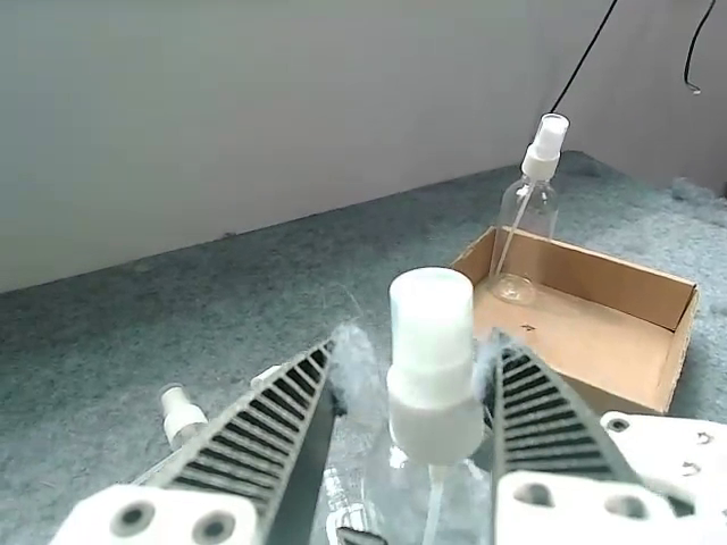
The photo places the spot at pixel (95, 468) at a depth of 27.4 cm.
The photo places the box at pixel (590, 329) at a depth of 38.3 cm.
The photo places the spot at pixel (462, 324) at a depth of 10.7 cm.
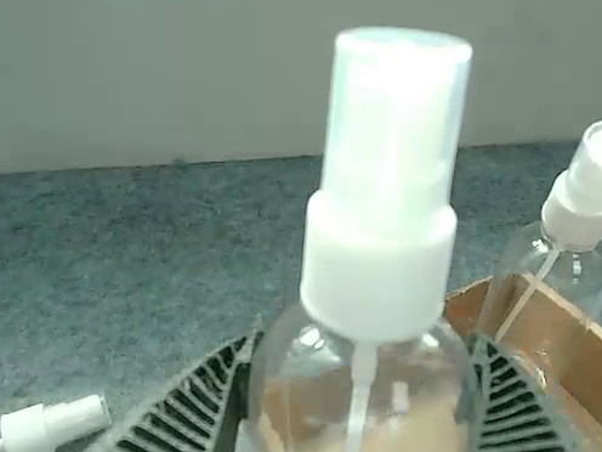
The photo places the capped bottle at pixel (356, 435) at a depth of 8.5 cm.
The photo places the box at pixel (592, 367) at a depth of 24.2 cm.
The photo places the spot at pixel (421, 116) at a depth of 6.8 cm.
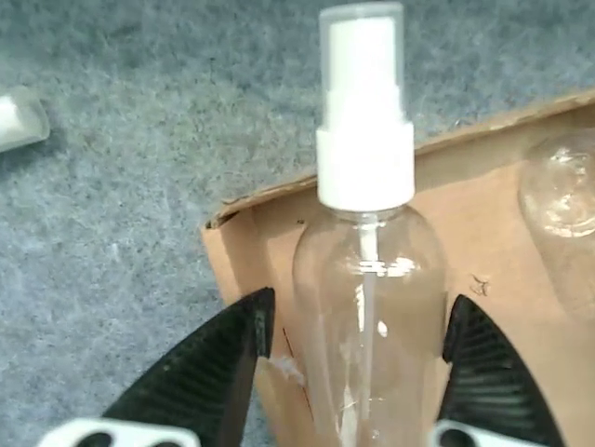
The photo places the spot at pixel (330, 136) at a depth of 9.3 cm.
The photo places the spot at pixel (156, 252) at a depth of 15.4 cm.
The photo places the cardboard box at pixel (244, 244) at a depth of 13.2 cm.
